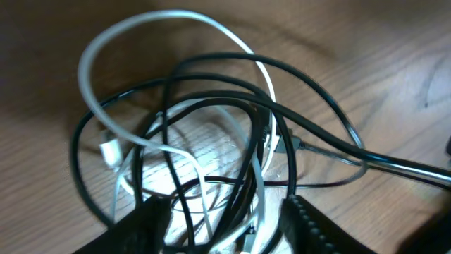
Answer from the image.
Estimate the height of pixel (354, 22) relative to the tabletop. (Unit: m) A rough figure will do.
0.00m
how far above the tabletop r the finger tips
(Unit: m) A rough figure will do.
0.07m
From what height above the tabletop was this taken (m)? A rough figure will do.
0.15m
